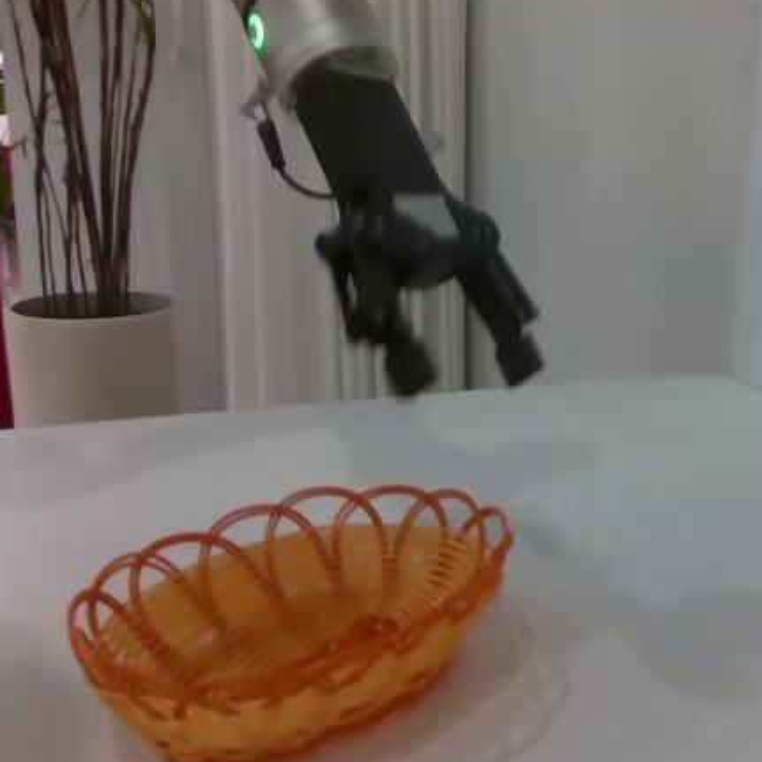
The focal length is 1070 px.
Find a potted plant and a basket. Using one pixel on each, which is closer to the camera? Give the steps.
Potted plant: pixel (78, 200), depth ~ 198.2 cm
Basket: pixel (287, 635), depth ~ 41.0 cm
Depths: 41.0 < 198.2
Closer: basket
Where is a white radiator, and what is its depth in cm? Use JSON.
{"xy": [267, 234], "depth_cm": 177.7}
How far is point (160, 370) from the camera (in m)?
1.89
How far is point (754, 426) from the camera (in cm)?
70.1
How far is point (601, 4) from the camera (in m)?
1.34
